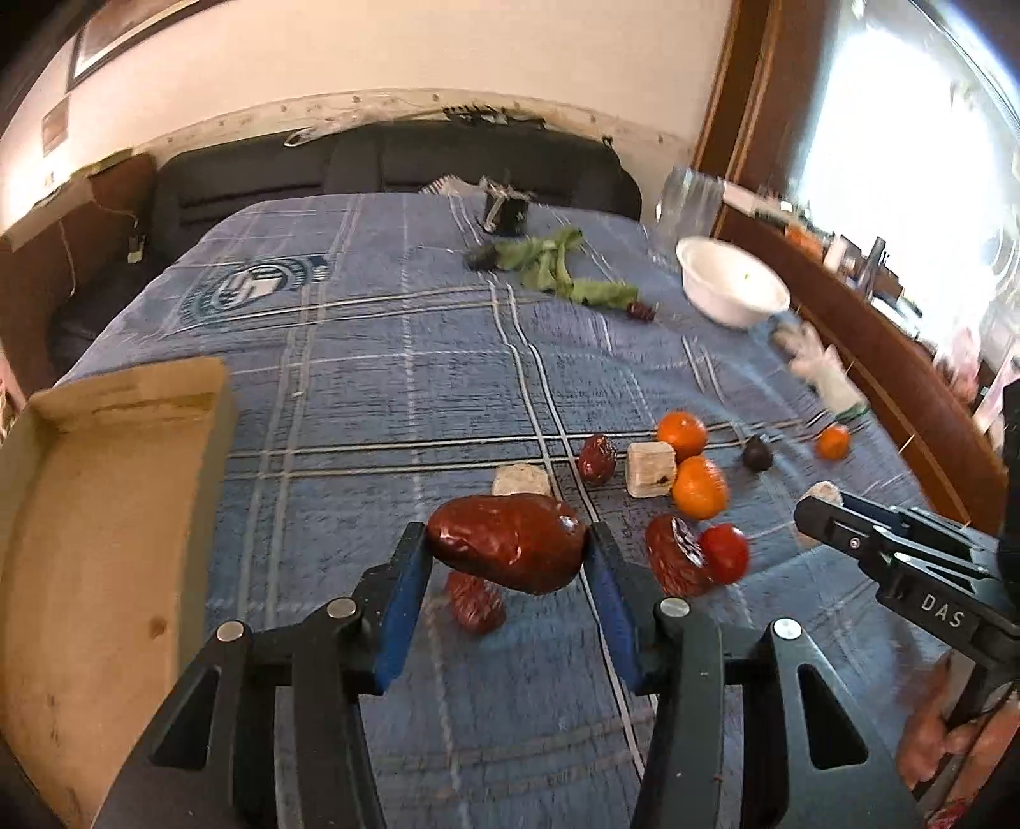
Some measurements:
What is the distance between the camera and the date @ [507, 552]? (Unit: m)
0.103m

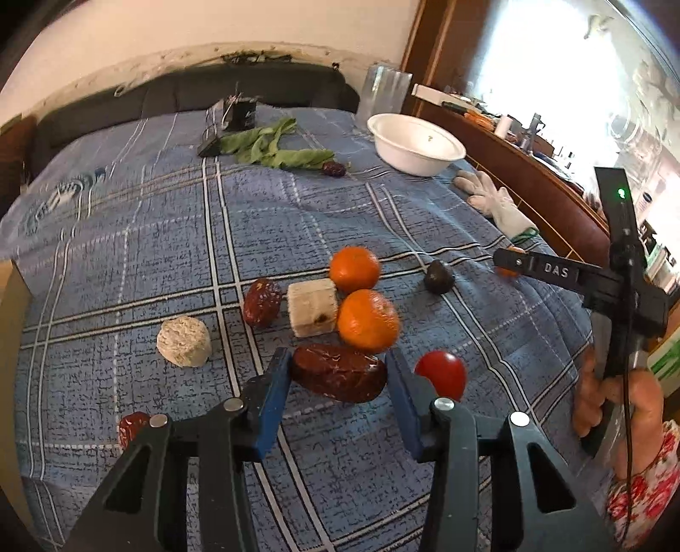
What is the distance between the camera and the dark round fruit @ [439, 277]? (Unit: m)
0.178m

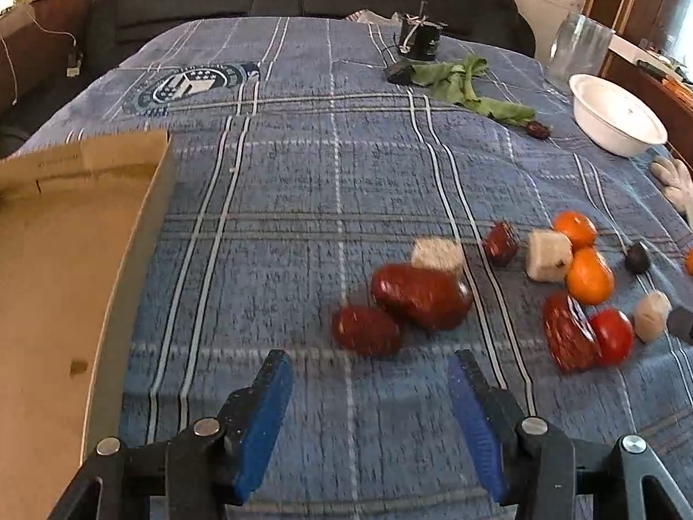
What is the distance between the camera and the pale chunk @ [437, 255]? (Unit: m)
0.175m

